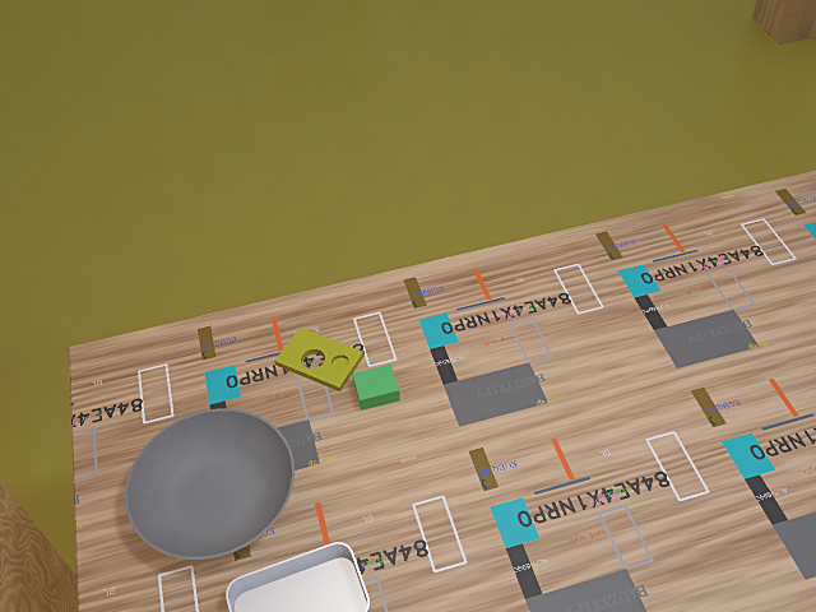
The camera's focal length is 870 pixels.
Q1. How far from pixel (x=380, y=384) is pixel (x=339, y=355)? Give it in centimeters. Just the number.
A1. 7.2

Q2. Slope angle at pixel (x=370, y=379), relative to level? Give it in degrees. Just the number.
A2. 0

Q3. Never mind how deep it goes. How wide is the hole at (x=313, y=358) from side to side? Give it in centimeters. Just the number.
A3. 2.8

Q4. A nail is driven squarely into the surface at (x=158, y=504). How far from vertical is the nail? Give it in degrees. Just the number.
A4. 35

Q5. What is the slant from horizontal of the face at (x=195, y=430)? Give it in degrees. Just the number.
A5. 50

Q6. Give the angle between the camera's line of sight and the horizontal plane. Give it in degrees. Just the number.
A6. 49

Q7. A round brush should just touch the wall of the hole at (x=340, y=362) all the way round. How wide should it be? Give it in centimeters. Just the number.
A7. 2.1

